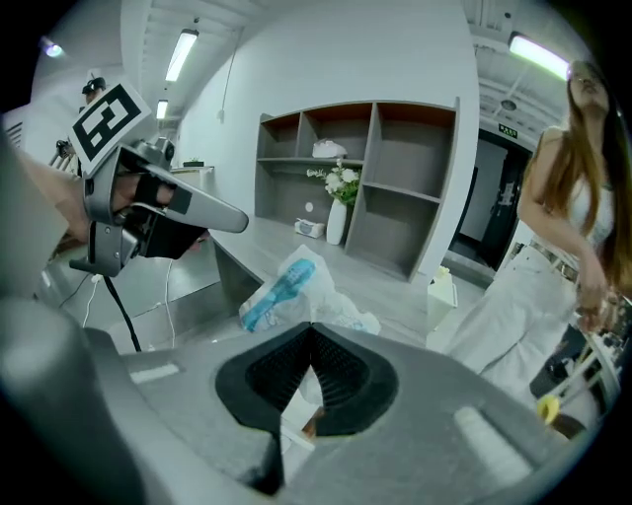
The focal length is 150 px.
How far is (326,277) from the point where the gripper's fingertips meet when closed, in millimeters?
42

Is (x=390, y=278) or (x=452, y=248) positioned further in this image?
(x=452, y=248)

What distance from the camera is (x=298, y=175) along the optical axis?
736 mm

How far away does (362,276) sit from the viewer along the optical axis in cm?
44.4

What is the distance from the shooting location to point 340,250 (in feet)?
1.966

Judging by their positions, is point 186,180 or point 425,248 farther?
point 186,180

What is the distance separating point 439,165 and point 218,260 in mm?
1081

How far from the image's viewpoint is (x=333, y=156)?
491mm

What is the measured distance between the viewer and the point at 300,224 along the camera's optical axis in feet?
2.234

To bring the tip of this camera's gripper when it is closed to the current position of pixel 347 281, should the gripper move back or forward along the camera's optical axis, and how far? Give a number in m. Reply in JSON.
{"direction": "forward", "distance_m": 0.306}

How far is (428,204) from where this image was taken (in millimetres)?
436

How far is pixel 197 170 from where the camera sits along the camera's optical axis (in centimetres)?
109.2

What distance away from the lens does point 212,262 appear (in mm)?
1073

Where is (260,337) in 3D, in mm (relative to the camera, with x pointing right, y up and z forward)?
(-32, -52, 78)

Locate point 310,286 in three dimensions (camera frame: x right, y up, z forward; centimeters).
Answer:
(-0.3, -3.2, 12.7)

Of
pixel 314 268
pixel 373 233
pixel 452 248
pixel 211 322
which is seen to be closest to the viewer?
pixel 314 268

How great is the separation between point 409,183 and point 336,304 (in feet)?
1.762

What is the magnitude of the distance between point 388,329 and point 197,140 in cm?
291.2

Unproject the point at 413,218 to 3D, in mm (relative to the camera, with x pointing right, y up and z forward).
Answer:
(364, 116, 481)

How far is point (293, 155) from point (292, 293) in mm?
797

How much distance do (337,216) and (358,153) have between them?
10.73 inches

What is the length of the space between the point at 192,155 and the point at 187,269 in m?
2.197

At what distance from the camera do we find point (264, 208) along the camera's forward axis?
2.888 ft

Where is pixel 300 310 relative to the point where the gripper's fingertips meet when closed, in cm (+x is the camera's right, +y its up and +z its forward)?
(-0.4, 0.1, 1.7)

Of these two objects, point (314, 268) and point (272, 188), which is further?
point (272, 188)

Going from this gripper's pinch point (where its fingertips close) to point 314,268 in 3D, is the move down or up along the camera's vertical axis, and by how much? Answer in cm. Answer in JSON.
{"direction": "up", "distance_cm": 3.6}

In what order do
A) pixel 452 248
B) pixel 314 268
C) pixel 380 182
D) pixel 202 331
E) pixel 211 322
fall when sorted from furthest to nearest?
pixel 452 248, pixel 211 322, pixel 202 331, pixel 380 182, pixel 314 268
